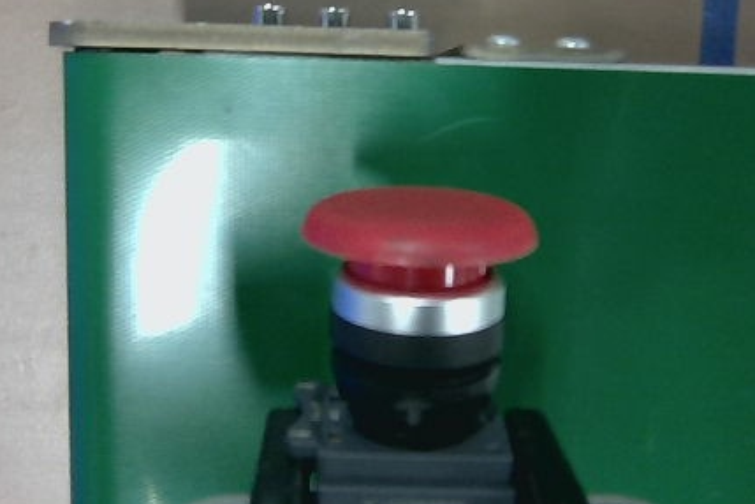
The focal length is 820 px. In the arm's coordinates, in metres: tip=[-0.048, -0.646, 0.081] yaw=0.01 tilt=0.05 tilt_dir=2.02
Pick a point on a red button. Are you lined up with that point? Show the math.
Red button: at (416, 268)
Going straight down, the gripper lands at: (418, 456)
Offset right in the image: about -0.001 m
Offset up in the image: about 0.042 m
Image right, in the arm's axes = (cos(yaw), sin(yaw)) = (cos(0.01), sin(0.01)) = (1.000, 0.010)
Image up, in the arm's axes = (-sin(yaw), cos(yaw)) = (-0.010, 1.000)
Move = offset right * image right + offset up * image up = -0.001 * (1.000, 0.010) + 0.042 * (-0.010, 1.000) = (-0.001, 0.042) m
Target = tip + move = (-0.048, -0.646) + (-0.001, 0.042) = (-0.049, -0.604) m
Distance to move = sqrt((-0.001)^2 + 0.042^2) = 0.042 m
Lined up (within 0.02 m)? 0.042 >= 0.02, so no
